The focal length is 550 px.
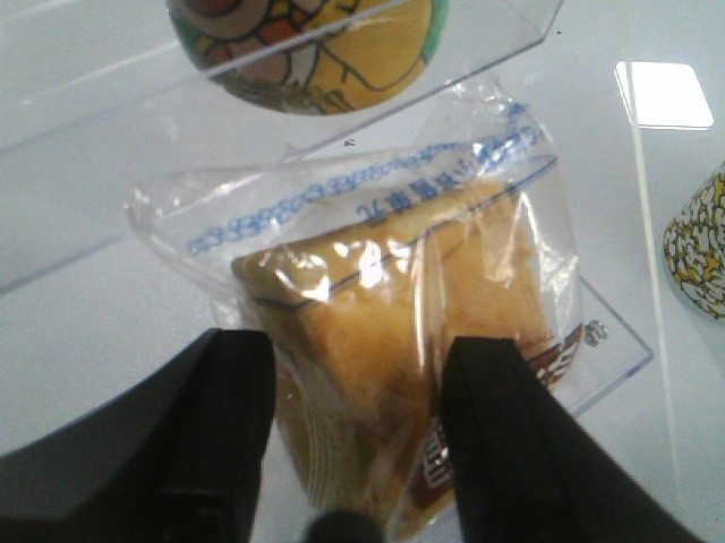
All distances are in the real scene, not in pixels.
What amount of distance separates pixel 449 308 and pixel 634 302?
0.254 meters

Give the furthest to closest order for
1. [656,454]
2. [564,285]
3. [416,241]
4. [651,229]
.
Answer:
[651,229] → [656,454] → [564,285] → [416,241]

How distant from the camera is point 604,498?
0.072 meters

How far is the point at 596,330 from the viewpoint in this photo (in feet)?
1.041

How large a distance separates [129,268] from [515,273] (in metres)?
0.254

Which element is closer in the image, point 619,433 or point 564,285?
point 564,285

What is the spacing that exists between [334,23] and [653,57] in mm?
421

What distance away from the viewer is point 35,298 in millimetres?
305

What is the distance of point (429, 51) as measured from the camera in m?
0.126

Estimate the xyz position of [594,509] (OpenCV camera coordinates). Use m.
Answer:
(0.029, 0.033, 0.070)

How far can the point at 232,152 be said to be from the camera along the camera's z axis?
36.3 cm

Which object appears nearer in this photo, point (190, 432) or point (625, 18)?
point (190, 432)

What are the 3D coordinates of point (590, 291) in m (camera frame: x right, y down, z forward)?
(0.134, 0.027, 0.330)

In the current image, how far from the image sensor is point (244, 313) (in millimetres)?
121

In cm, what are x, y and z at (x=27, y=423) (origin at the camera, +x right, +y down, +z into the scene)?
(-16.3, 8.6, 27.2)

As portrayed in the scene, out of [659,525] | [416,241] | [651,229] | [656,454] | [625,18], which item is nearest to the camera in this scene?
[659,525]

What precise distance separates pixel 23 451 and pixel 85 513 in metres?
0.017

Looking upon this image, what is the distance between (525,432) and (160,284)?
26.7cm

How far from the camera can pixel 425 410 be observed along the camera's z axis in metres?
0.116

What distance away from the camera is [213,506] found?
74 mm

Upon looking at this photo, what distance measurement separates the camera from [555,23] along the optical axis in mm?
454

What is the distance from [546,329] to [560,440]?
5.3 centimetres

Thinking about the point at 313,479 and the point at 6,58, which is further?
the point at 6,58
